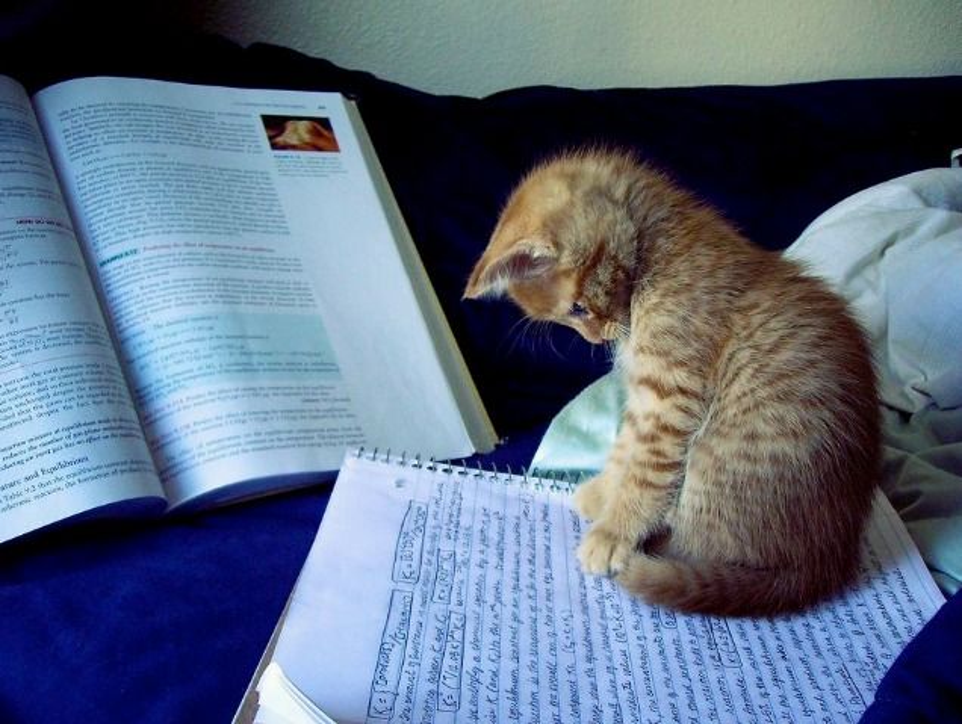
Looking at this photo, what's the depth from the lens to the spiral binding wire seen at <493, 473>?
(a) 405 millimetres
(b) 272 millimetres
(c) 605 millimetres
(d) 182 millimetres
c
